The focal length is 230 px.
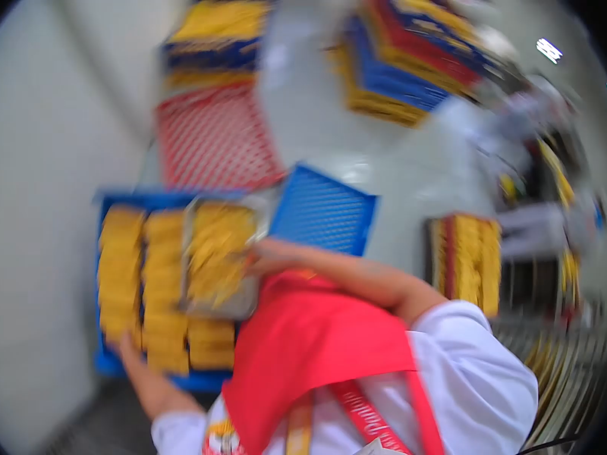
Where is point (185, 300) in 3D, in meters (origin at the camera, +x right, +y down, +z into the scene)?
(-0.309, 0.191, 0.535)

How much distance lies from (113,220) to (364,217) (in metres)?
1.274

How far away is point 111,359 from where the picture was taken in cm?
43.8

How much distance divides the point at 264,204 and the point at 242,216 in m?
0.701

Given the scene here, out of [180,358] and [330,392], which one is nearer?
[330,392]

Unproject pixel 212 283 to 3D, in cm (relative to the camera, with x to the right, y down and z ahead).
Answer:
(-23.4, 14.4, 55.5)

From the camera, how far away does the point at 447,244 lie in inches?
49.92

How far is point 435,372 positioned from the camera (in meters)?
0.160

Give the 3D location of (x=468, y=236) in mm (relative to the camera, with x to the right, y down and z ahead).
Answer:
(1102, 54, 1271)

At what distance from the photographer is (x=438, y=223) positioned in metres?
1.338

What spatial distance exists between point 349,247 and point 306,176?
19.09 inches

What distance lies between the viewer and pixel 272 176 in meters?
1.282

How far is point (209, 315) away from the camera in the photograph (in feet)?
1.794

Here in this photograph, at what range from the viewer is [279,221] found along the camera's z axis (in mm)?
1300

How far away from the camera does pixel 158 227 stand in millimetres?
549

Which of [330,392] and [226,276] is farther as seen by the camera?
[226,276]

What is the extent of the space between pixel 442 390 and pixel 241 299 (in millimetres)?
523

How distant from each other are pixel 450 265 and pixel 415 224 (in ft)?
1.728

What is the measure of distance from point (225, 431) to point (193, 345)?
1.398ft

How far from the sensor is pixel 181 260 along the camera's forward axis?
1.761 feet
